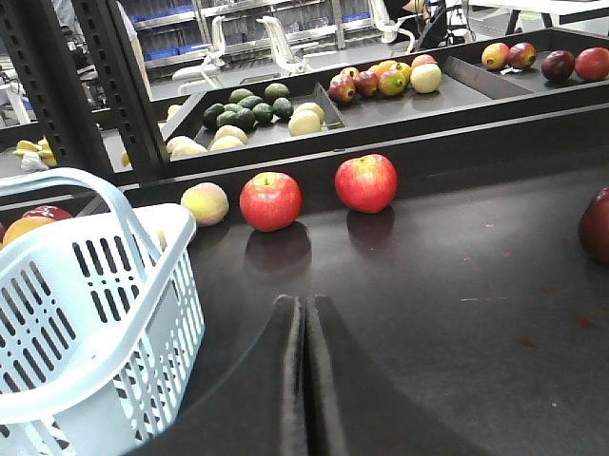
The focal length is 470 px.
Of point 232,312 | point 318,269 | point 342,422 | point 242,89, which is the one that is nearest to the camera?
point 342,422

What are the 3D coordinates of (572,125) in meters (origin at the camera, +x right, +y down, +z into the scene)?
(0.454, -0.150, 0.795)

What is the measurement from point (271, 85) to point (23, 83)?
83.4 centimetres

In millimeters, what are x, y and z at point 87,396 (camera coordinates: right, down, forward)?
(-131, 112, 291)

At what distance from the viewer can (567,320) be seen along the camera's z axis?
0.464 metres

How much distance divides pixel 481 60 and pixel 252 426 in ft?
5.390

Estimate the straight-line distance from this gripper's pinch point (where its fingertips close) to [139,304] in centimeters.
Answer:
25.9

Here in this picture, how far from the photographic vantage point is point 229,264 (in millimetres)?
686

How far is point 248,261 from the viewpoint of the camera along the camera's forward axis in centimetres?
68.4

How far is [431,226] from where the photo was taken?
26.63 inches

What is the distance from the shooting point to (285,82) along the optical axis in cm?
158.8

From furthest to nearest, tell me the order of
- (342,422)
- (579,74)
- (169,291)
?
(579,74) → (169,291) → (342,422)

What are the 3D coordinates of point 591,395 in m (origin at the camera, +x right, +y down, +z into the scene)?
(0.235, 0.147, 0.384)

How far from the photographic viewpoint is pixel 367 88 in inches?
54.56

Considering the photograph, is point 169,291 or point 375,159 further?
point 375,159

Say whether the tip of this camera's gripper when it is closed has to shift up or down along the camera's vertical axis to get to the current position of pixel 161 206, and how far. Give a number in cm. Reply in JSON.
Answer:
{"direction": "up", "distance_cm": 3.9}

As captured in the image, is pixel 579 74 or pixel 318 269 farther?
pixel 579 74

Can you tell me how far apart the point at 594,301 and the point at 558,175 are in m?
0.325

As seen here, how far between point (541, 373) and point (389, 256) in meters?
0.246

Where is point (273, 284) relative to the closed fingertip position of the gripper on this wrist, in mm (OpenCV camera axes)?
(-38, 62, 497)

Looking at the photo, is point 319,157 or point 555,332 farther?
point 319,157

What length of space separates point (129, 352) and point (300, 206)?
0.459 meters

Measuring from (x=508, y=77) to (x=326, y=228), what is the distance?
911 mm

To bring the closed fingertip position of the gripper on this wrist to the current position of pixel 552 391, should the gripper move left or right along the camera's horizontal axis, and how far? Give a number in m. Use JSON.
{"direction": "right", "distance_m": 0.208}

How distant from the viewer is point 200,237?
781 mm

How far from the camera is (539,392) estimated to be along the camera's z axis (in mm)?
396

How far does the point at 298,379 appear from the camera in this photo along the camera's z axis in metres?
0.091
